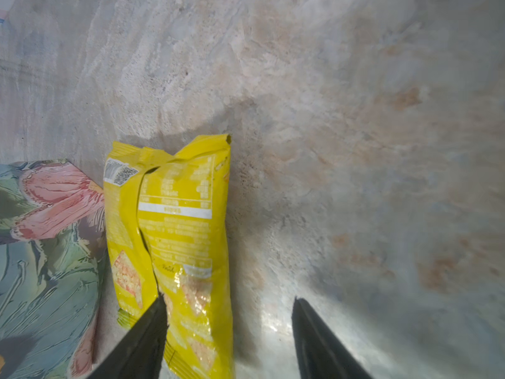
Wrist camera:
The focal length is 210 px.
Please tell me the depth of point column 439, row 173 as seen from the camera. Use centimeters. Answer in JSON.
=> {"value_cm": 8.6}
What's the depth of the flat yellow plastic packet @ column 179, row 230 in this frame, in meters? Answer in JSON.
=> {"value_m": 0.104}
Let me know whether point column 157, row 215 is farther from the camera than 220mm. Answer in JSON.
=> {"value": false}
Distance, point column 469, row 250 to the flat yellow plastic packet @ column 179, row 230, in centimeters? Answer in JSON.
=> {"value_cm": 11.5}
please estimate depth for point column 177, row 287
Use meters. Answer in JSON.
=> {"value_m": 0.108}
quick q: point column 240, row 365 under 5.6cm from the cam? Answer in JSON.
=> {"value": false}
